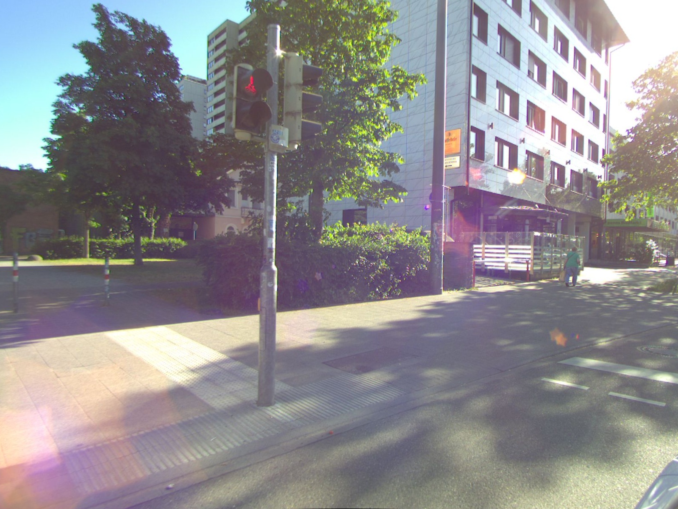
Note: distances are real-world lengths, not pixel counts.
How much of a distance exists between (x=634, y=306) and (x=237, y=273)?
32.9ft

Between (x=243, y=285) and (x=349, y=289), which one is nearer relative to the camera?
(x=243, y=285)

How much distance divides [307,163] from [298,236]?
6.89ft

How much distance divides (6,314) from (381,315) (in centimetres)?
671

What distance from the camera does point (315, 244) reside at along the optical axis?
10095 mm

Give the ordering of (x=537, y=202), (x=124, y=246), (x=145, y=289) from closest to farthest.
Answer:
(x=145, y=289) < (x=537, y=202) < (x=124, y=246)

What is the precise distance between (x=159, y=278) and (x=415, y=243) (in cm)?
793

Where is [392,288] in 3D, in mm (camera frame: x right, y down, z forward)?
(1563, 942, 12263)

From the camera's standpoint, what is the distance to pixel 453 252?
48.4 ft

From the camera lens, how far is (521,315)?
9.06 m

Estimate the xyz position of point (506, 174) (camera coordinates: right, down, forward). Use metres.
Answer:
(9.57, -4.38, 23.76)

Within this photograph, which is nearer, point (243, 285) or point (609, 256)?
point (243, 285)

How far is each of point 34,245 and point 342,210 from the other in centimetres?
1951

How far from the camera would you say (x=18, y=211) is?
106 feet

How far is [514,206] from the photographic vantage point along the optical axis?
23.5 m

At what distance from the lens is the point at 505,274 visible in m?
19.3

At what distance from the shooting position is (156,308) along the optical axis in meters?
8.37

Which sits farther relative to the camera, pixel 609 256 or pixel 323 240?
pixel 609 256

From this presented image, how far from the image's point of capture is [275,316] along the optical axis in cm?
820

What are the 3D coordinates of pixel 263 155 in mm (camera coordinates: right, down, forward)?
(-1880, -2352, 10470)

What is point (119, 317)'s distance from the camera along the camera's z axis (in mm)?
7518

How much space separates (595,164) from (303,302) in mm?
34851

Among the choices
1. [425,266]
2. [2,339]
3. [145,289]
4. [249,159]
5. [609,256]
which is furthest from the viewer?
[609,256]
